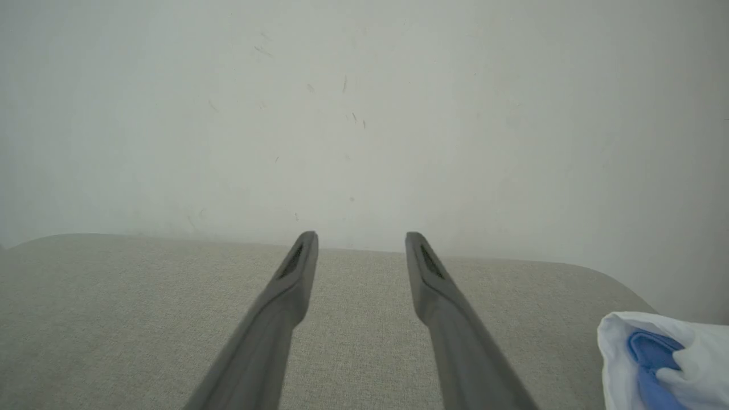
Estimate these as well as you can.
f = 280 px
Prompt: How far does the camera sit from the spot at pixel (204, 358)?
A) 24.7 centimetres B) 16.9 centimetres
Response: A

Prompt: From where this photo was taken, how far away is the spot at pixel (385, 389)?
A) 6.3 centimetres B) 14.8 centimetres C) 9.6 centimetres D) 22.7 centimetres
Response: D

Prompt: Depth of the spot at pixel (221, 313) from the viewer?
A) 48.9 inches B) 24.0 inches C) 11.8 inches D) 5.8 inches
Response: C

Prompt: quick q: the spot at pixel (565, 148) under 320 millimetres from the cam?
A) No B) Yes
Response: A

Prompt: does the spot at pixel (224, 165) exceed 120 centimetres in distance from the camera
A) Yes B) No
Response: B

